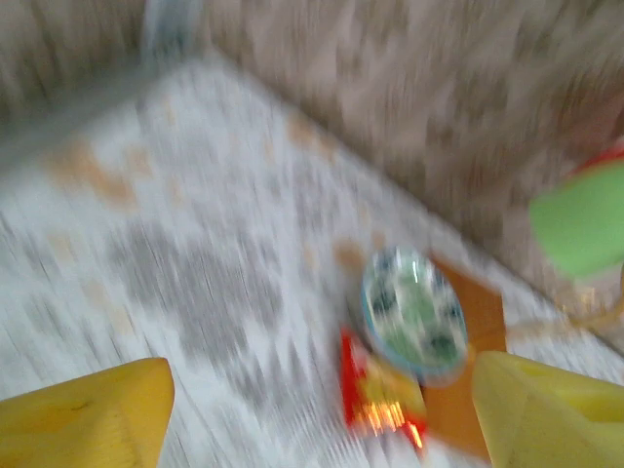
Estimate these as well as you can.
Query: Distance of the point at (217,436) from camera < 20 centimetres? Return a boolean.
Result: false
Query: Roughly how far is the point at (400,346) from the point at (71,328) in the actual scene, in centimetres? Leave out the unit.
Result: 28.4
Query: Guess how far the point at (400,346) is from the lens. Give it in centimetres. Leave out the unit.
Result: 37.9
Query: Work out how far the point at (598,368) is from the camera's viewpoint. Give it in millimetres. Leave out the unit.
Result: 554
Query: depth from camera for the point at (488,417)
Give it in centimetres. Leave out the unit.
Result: 8.6
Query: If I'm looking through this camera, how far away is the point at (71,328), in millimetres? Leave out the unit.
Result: 264
